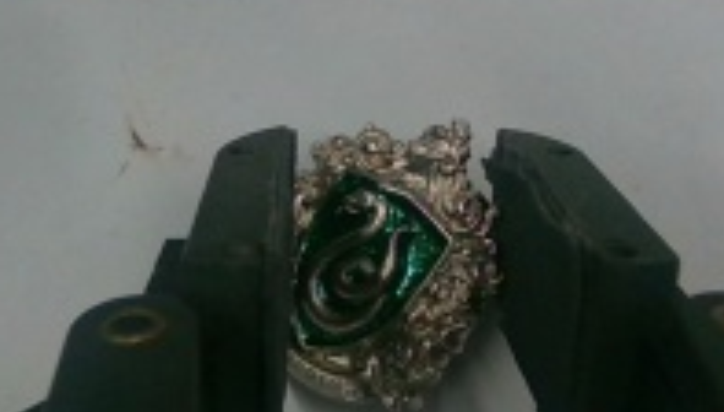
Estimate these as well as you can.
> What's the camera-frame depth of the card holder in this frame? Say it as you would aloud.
no card holder in view
